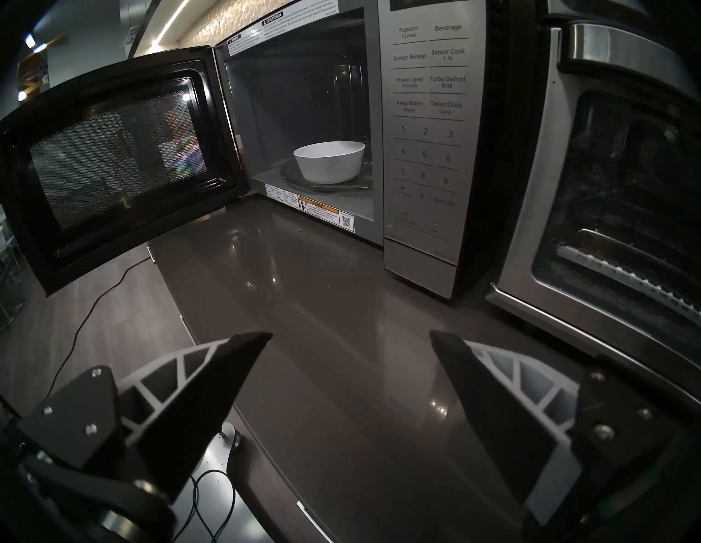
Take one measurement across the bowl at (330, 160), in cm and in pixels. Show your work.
Physical span ≈ 10.2 cm
Edge pixels: (298, 165), (363, 160)
Span in pixels = √((363 - 298)² + (165 - 160)²) = 65 px
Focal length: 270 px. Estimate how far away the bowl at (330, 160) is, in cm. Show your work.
Distance = focal length × physical span / span in pixels = 270 × 10.2 / 65 = 42.4 cm
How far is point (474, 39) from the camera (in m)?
0.14
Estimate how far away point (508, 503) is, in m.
0.13
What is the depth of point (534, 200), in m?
0.16
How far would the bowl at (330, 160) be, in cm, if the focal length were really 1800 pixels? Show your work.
Distance = focal length × physical span / span in pixels = 1800 × 10.2 / 65 = 282.5 cm
